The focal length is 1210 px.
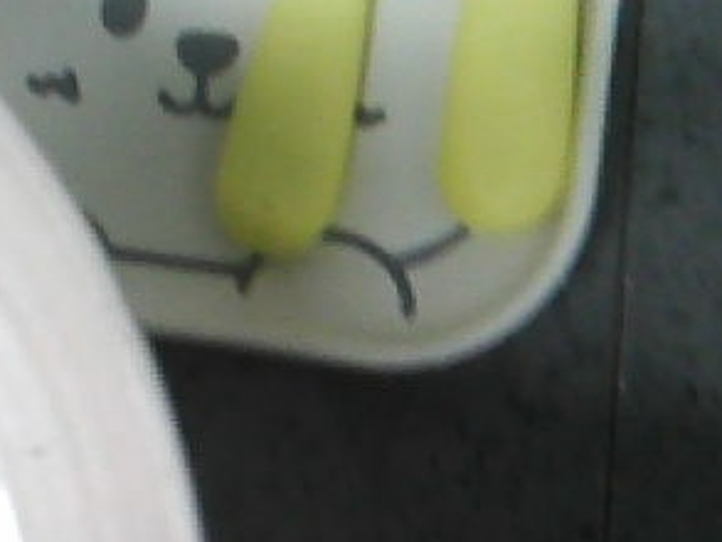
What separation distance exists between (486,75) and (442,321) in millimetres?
44

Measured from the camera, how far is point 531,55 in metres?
0.217

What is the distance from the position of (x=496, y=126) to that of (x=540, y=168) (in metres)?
0.011

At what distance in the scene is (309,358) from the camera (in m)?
0.221

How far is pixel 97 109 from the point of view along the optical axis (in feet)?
0.752

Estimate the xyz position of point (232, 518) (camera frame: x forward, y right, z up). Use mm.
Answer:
(216, -23, -45)

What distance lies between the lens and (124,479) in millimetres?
121

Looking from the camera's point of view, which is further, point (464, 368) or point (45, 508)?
point (464, 368)

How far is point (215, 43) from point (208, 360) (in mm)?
60

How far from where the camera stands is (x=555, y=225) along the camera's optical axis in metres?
0.209

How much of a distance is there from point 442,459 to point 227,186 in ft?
0.203

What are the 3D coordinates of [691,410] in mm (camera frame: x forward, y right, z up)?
(215, 55, -24)

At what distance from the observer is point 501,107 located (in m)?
0.217

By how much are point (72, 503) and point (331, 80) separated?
11.5 centimetres

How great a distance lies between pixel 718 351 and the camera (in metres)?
0.217

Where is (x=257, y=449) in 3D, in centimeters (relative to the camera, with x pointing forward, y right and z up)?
(21.8, -1.9, -3.2)

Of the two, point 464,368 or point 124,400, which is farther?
point 464,368

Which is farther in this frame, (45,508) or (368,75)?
(368,75)

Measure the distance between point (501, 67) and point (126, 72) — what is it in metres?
0.069

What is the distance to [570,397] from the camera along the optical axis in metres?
0.217

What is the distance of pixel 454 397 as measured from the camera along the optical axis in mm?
218
